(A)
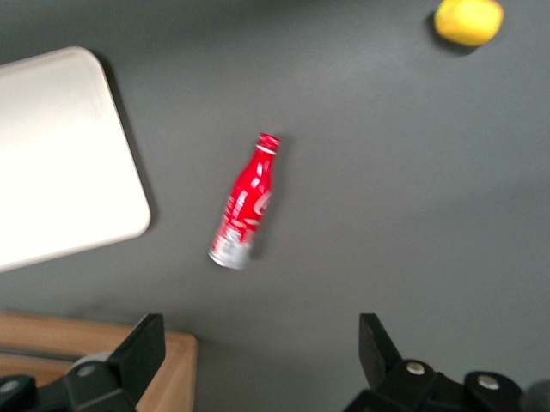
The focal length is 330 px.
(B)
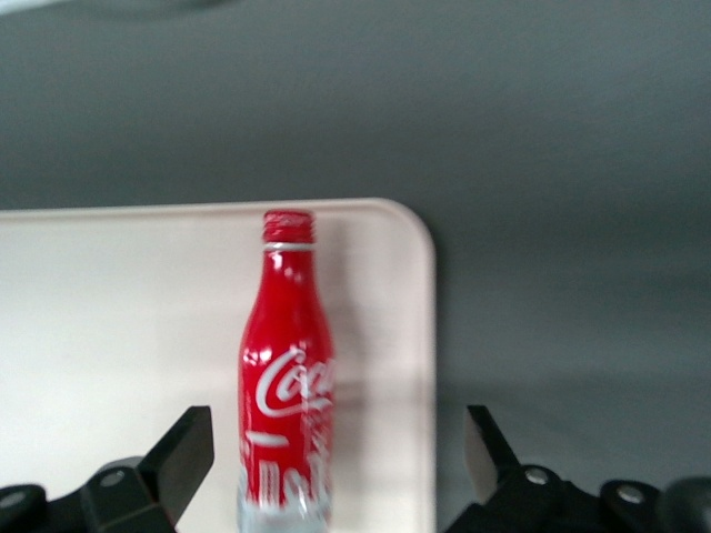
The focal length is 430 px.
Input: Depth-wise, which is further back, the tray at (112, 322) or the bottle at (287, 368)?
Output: The tray.
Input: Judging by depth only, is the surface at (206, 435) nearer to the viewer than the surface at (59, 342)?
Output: Yes.
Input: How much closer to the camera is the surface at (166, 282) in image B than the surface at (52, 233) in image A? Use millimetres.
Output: 198 millimetres.
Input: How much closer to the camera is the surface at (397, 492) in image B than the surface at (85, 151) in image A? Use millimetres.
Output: 204 millimetres.
